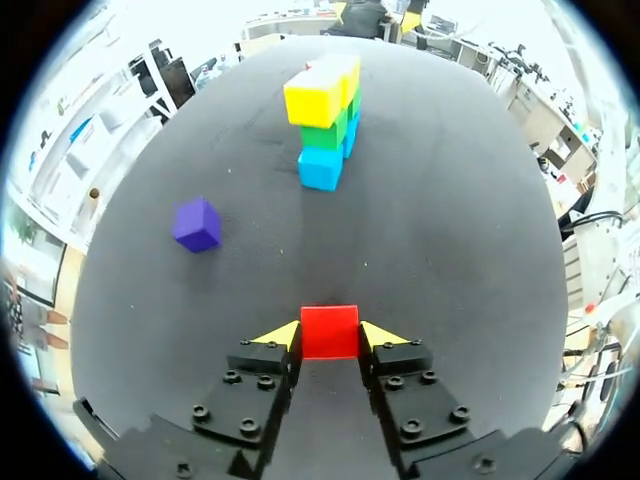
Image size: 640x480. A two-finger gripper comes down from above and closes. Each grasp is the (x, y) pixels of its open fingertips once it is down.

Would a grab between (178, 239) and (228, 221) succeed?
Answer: Yes

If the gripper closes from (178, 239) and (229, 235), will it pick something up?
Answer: Yes

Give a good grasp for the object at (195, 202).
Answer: [[176, 271], [228, 191]]

